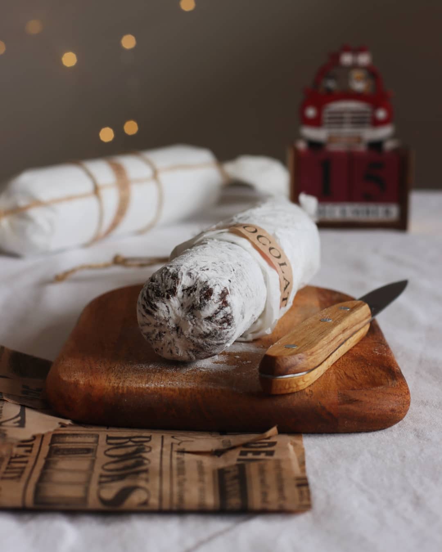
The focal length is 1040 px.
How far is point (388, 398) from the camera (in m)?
0.624
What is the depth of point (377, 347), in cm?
67.5
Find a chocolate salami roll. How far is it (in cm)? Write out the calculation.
Pixel: (230, 282)
Edges: (148, 340), (312, 223)
Apparent size = sqrt((312 - 148)^2 + (340 - 223)^2) = 201 px
Actual size ≈ 12.6 cm
Depth = focal length * actual size / apparent size = 1040 * 12.6 / 201 = 65.2 cm
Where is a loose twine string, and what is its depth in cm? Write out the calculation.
Pixel: (113, 263)
Edges: (56, 274), (167, 256)
Apparent size = sqrt((167 - 56)^2 + (274 - 256)^2) = 112 px
Actual size ≈ 9.5 cm
Depth = focal length * actual size / apparent size = 1040 * 9.5 / 112 = 88.2 cm
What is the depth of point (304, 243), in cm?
73.1
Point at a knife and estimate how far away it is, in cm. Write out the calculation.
Pixel: (321, 340)
Edges: (260, 386), (405, 280)
Apparent size = sqrt((405 - 260)^2 + (386 - 280)^2) = 180 px
Actual size ≈ 10.9 cm
Depth = focal length * actual size / apparent size = 1040 * 10.9 / 180 = 63.0 cm
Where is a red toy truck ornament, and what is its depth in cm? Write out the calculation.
Pixel: (351, 146)
Edges: (338, 52), (361, 226)
Apparent size = sqrt((361 - 338)^2 + (226 - 52)^2) = 176 px
Actual size ≈ 17.1 cm
Depth = focal length * actual size / apparent size = 1040 * 17.1 / 176 = 101.0 cm
